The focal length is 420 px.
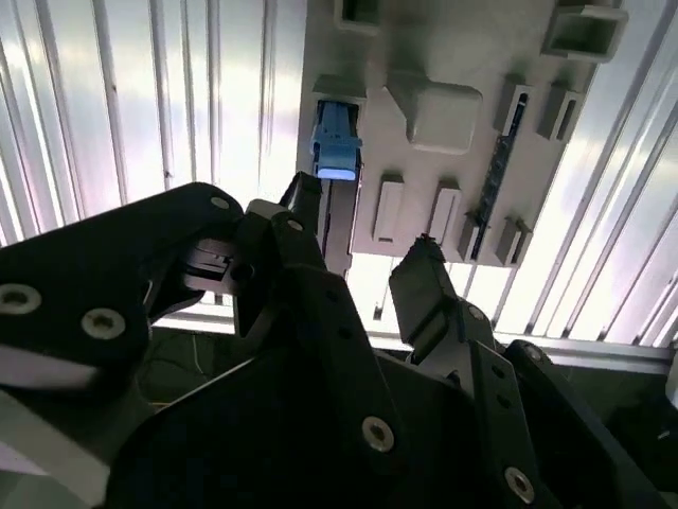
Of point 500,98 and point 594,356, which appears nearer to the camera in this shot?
point 500,98

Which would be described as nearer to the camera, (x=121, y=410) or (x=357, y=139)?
(x=121, y=410)

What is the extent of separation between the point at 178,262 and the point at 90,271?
0.03 metres

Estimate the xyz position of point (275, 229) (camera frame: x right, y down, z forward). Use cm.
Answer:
(-1.5, -0.6, 10.7)

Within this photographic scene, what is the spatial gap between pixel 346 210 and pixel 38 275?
5.74 inches

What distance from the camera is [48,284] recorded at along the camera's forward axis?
0.06m

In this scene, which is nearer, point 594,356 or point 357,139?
point 357,139

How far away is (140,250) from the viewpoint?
0.258 feet

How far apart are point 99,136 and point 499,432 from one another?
36.8 centimetres

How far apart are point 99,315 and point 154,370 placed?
1680 mm

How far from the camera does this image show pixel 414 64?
0.992 feet

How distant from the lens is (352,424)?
6.2cm

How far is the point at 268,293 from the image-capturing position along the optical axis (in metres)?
0.10

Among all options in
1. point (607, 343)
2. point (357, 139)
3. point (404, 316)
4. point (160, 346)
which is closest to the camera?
point (404, 316)

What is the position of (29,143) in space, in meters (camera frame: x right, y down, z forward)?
(-0.254, -0.090, 0.342)

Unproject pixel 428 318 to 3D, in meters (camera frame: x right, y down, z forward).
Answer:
(0.027, 0.020, 0.125)

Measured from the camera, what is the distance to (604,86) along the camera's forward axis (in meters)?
0.32

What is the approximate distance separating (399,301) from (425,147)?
8.5cm

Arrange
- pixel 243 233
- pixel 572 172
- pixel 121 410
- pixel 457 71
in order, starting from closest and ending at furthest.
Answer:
pixel 121 410 < pixel 243 233 < pixel 457 71 < pixel 572 172

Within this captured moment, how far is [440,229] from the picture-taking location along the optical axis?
359mm

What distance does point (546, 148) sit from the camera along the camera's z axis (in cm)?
33.4

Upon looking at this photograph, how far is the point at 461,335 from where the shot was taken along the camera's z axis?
0.11 m

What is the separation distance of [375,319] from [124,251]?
368mm
